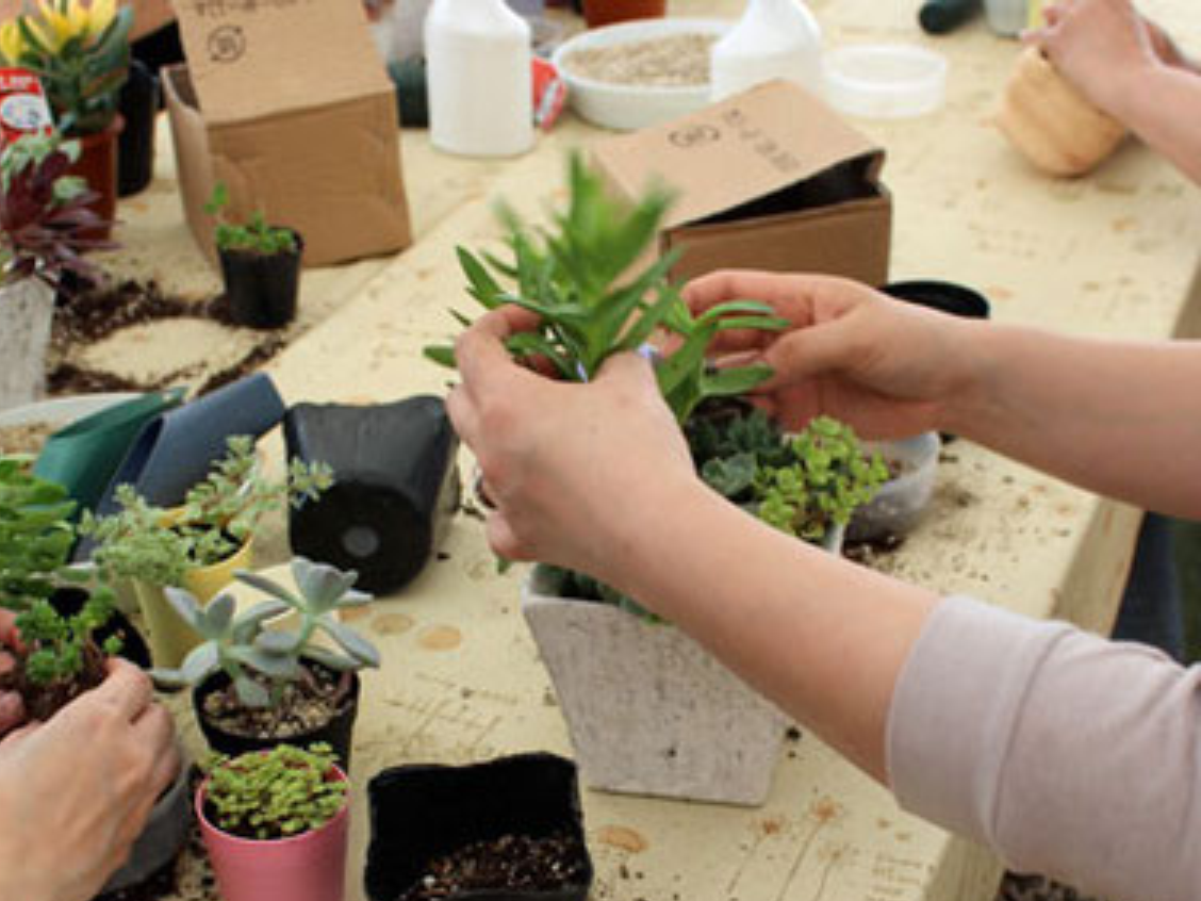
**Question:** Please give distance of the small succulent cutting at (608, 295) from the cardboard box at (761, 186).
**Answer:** 404 mm

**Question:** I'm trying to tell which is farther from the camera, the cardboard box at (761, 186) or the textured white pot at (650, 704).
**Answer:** the cardboard box

